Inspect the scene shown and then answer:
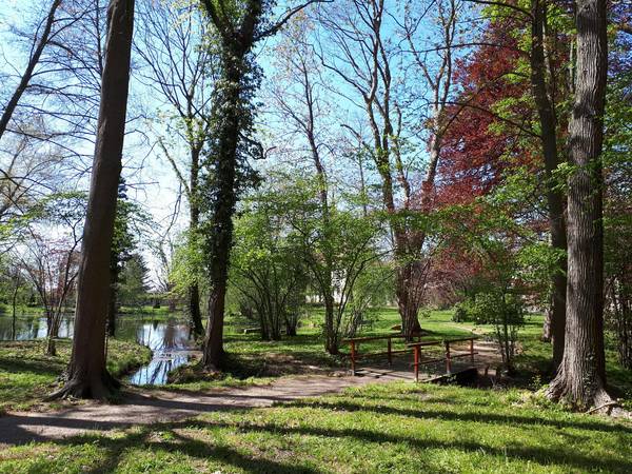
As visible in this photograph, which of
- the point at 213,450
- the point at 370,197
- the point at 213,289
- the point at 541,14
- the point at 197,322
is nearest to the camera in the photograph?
the point at 213,450

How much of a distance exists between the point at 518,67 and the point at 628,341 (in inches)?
316

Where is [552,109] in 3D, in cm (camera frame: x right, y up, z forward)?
(543, 294, 1014)

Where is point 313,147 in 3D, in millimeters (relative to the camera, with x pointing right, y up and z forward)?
(-144, 4861, 24109)

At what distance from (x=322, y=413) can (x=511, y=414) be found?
273 cm

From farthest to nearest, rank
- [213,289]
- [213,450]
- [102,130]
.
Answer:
[213,289], [102,130], [213,450]

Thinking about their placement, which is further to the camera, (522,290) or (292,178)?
(292,178)

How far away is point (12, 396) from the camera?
776 centimetres

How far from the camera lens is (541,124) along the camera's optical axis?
10.2 meters

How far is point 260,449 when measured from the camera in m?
4.72

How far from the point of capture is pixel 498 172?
1573 cm

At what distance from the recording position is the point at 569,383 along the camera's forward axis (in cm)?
715

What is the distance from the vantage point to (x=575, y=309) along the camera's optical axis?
24.1ft

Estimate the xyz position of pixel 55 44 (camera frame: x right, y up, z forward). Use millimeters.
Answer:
(-8319, 6134, 14086)

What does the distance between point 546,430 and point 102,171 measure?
7958mm

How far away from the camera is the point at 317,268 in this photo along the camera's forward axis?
13.5m

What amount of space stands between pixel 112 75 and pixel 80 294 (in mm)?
4016

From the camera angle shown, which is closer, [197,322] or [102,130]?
[102,130]

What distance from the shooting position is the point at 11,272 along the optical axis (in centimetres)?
2389

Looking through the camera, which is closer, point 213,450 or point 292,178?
point 213,450

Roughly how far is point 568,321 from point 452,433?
3.61 metres

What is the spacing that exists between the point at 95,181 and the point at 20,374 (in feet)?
18.6

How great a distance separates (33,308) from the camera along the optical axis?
45.4 metres
